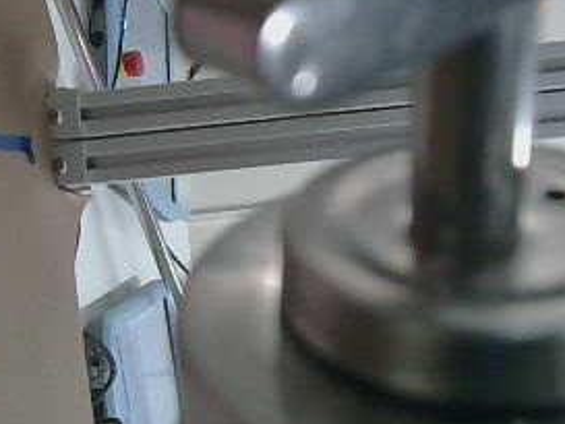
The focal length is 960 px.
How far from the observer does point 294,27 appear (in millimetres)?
126

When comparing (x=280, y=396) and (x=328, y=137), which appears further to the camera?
(x=328, y=137)

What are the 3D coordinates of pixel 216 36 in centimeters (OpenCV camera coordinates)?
(-0.9, -2.4, 13.3)

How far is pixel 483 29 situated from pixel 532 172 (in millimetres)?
46

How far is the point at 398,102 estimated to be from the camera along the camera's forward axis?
2.007 feet

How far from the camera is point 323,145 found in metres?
0.619

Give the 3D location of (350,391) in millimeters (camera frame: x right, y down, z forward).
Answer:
(11, 28, 150)

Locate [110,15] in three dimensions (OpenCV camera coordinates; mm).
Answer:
(-185, -212, 1055)

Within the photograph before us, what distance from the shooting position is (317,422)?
146 millimetres

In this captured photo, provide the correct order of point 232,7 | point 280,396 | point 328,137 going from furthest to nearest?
point 328,137, point 280,396, point 232,7

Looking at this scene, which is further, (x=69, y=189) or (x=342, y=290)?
(x=69, y=189)

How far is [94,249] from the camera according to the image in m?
1.003

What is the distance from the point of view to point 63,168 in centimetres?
64.6

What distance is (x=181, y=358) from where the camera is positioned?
168 millimetres

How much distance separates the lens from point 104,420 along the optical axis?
0.930m

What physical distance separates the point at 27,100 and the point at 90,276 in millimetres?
388

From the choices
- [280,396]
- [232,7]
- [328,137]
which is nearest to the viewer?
[232,7]

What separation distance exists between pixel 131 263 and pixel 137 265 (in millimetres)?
24

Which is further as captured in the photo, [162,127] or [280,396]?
[162,127]

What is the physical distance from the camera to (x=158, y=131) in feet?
2.086

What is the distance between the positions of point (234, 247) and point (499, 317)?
0.063 meters

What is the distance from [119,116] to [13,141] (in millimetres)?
73

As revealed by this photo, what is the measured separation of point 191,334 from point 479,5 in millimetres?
75
